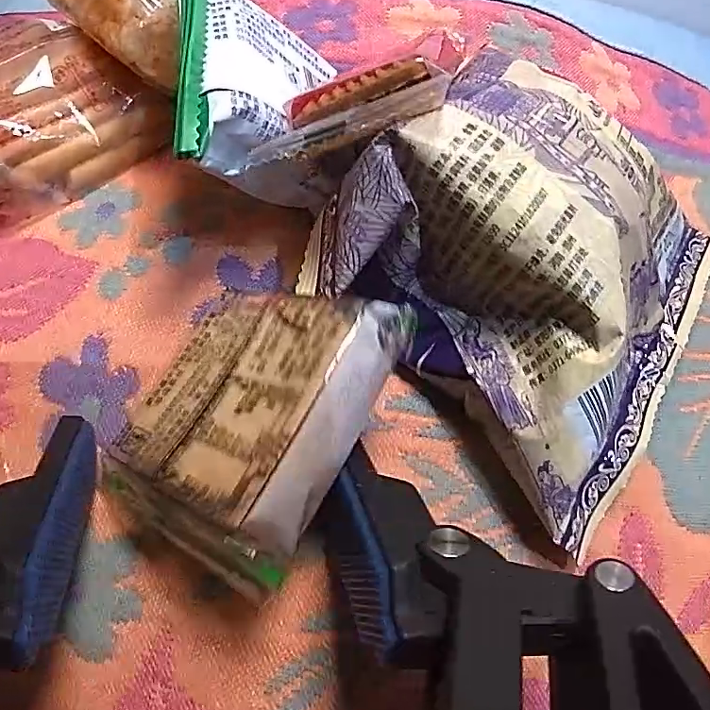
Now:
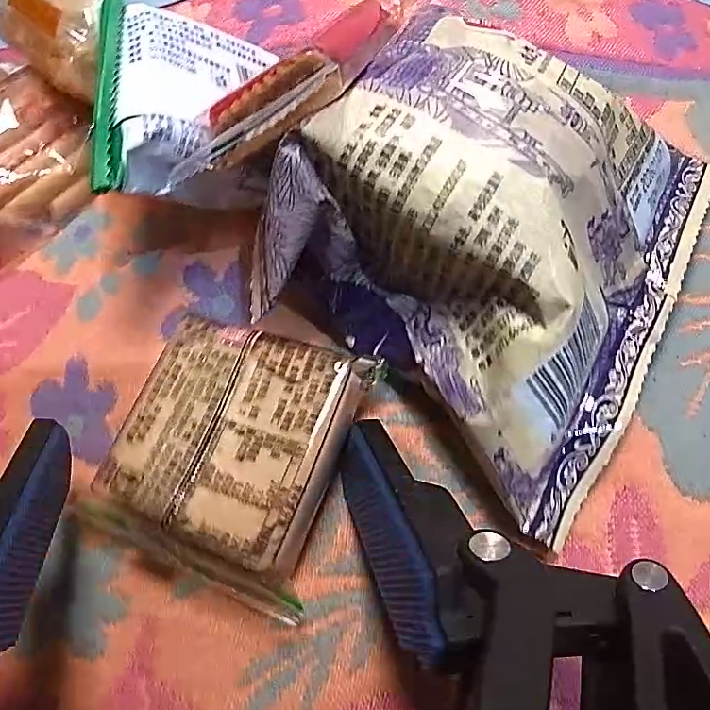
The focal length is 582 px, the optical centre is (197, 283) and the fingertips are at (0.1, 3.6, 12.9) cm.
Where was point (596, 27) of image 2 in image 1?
[621, 98]
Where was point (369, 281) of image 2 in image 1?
[421, 292]
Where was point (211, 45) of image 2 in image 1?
[284, 42]
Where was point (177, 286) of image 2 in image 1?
[211, 277]
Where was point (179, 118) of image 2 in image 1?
[264, 102]
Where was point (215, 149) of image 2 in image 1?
[309, 136]
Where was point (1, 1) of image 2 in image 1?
out of view
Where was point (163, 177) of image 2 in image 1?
[240, 157]
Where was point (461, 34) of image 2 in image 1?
[538, 78]
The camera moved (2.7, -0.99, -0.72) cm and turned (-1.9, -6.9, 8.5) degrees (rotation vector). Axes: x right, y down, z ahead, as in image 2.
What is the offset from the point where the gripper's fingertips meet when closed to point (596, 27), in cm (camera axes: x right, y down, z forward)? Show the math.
Same point in image 1: (621, 98)
Lens distortion: too large to triangulate
Depth by eye ≈ 14.9 cm
Right of the camera ≈ 13.5 cm
Down from the camera ≈ -8.7 cm
Offset = (right, down, depth) - fingertips = (13.5, -8.7, 14.9) - (0.1, 3.6, 12.9) = (13.4, -12.3, 2.0) cm
Between the fingers? no
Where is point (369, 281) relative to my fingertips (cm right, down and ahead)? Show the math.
Same point in image 1: (421, 292)
Lens distortion: small
Without the rotation = (421, 292) rotated by (1.9, 6.9, -8.5) degrees = (503, 232)
Disparity in x = 503 - 369 = 134 px
Pixels from centre = 503 - 197 = 306 px
Depth = (focal length × move right - pixels from centre × move ahead) / disparity = (582 × 2.7 - 306 × (-0.72)) / 134 = (1571.4 - (-220.32)) / 134 = 1791.72 / 134 = 13.4 cm
Right of the camera = (x - centre x) × depth / focal length = (369 - 197) × 13.4 / 582 = 4.0 cm
Down from the camera = (y - centre y) × depth / focal length = (281 - 283) × 13.4 / 582 = 0.0 cm
Offset = (right, down, depth) - fingertips = (4.0, 0.0, 13.4) - (0.1, 3.6, 12.9) = (3.9, -3.6, 0.5) cm
Between the fingers? no
